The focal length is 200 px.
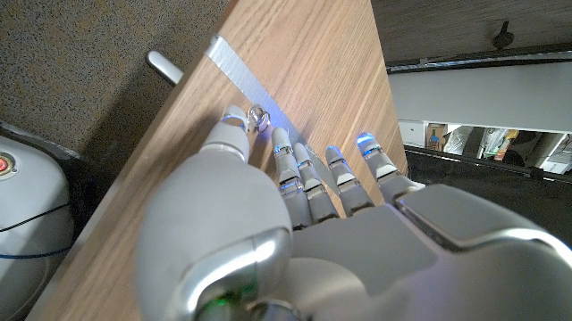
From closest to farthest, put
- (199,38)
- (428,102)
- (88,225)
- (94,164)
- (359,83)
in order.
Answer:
1. (88,225)
2. (359,83)
3. (94,164)
4. (199,38)
5. (428,102)

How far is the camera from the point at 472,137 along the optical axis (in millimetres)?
1478

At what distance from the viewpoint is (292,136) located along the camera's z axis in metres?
0.225

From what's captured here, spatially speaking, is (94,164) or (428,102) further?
(428,102)

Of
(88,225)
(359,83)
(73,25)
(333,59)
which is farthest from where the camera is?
(73,25)

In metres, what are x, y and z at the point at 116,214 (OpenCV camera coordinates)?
(-0.109, 0.026, 0.127)

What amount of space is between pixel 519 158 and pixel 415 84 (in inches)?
37.84

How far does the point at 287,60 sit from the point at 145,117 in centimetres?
89.7

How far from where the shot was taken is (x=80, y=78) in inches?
27.48

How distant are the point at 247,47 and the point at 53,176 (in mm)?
655

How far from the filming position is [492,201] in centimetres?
64.3

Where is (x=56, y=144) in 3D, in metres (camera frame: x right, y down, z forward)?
(-0.802, -0.082, 0.691)

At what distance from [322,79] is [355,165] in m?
0.167

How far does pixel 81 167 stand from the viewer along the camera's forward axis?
0.730m

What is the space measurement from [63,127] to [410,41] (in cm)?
200.7

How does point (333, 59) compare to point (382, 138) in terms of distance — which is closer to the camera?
point (333, 59)

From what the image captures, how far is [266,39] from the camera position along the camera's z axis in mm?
176

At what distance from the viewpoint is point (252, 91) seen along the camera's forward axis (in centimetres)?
17.7

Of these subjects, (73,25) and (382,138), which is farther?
(73,25)

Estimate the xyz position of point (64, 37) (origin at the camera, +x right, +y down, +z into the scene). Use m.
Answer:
(-0.732, -0.405, 0.653)

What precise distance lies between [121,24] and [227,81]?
922 mm

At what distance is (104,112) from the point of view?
29.87 inches

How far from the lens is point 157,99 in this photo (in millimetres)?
866
